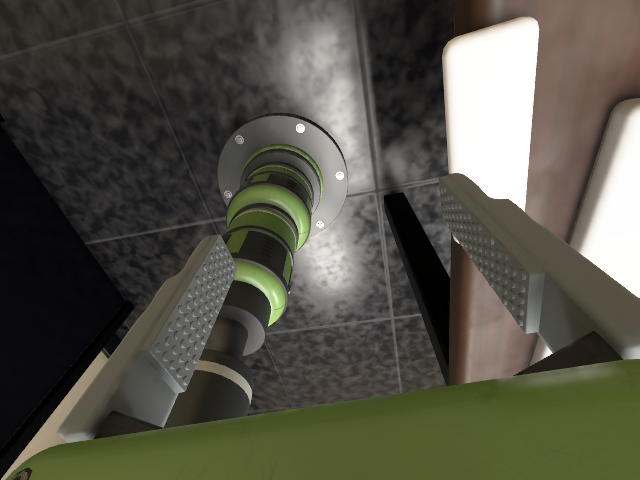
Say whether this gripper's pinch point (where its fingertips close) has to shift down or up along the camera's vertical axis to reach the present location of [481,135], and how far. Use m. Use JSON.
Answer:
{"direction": "up", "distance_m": 0.059}

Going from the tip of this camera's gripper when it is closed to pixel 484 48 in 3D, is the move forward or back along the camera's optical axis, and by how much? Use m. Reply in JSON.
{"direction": "forward", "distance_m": 0.019}

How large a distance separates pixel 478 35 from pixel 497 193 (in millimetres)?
97

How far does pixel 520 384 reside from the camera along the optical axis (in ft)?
0.136

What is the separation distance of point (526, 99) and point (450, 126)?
43 millimetres

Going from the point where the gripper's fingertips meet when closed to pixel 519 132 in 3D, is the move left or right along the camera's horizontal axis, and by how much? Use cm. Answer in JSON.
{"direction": "right", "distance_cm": 11.9}

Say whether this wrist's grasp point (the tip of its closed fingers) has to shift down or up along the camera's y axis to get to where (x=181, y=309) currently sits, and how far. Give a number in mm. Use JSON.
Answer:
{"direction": "down", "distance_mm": 31}

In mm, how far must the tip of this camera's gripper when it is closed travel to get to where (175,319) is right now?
76

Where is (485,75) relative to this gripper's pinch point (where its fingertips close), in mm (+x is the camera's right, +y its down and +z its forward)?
(90, -87, 26)

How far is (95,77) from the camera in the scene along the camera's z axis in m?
0.869

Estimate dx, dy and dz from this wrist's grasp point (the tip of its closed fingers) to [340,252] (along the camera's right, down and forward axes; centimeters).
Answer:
(7.4, 5.4, 100.8)

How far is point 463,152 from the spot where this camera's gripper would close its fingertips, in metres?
0.112

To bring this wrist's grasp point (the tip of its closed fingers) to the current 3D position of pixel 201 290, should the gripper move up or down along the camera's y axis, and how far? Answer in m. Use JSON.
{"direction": "down", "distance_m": 0.027}

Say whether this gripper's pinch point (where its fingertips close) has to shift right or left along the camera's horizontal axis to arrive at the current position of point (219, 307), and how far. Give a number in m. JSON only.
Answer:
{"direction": "left", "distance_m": 0.048}

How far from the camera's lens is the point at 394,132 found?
923 mm

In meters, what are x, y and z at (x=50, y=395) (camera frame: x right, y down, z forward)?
(-0.845, 0.487, 0.948)

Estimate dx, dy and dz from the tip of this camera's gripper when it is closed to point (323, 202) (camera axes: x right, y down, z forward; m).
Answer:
(0.007, -0.118, 0.853)

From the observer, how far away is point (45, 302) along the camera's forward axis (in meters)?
0.985

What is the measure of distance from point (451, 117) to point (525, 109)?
0.042 metres

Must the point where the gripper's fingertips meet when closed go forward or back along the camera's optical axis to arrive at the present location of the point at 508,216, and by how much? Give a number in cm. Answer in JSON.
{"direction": "back", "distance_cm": 5.3}
